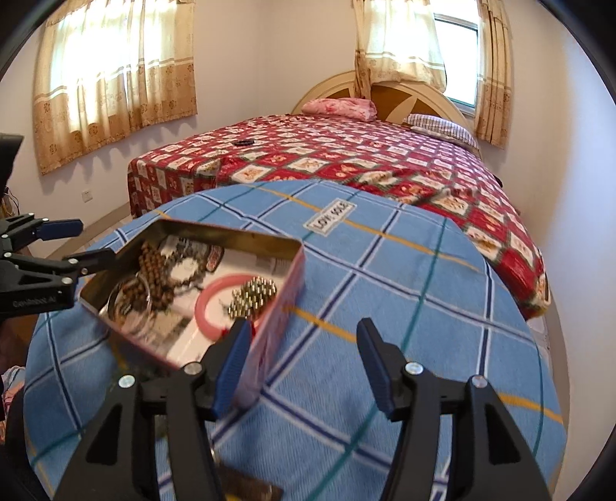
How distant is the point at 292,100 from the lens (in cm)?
212.6

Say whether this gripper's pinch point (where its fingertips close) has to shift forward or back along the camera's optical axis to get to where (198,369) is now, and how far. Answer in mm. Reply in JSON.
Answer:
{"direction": "back", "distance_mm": 58}

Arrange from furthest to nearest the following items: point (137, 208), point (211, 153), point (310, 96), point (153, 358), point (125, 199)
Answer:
point (310, 96)
point (125, 199)
point (137, 208)
point (211, 153)
point (153, 358)

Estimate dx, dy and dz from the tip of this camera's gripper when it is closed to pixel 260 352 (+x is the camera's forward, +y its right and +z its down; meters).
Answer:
(0.010, -0.026, 0.019)

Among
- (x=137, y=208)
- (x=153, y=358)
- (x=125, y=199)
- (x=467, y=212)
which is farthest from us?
(x=125, y=199)

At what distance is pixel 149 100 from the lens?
1.233 metres

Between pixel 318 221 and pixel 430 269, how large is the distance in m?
0.157

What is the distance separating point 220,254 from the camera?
260 millimetres

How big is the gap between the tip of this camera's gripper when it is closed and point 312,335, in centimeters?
6.6

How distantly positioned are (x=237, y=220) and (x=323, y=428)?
273mm

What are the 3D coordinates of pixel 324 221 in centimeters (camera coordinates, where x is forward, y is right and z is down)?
(31.3, 3.2, -5.6)

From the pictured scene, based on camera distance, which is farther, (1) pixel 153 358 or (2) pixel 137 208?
(2) pixel 137 208

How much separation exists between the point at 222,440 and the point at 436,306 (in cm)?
21.6

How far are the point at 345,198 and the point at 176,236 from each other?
257 mm

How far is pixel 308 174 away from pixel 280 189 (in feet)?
0.449

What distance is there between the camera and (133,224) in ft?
1.019

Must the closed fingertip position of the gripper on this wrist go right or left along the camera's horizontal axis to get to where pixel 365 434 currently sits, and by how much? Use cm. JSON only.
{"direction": "right", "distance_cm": 4.2}

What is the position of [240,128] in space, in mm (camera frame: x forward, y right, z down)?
(1167, -346, -773)

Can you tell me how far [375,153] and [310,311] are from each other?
2.308ft

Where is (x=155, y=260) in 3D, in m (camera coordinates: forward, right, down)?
(0.234, -0.167, -0.003)

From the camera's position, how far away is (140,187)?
0.909 m

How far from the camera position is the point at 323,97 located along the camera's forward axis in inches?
76.70

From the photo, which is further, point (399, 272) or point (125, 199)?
point (125, 199)

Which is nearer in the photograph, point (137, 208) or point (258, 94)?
point (137, 208)

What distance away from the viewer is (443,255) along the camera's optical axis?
254 mm

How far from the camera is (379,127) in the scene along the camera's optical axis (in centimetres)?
143.2

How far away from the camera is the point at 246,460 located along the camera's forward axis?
0.110m
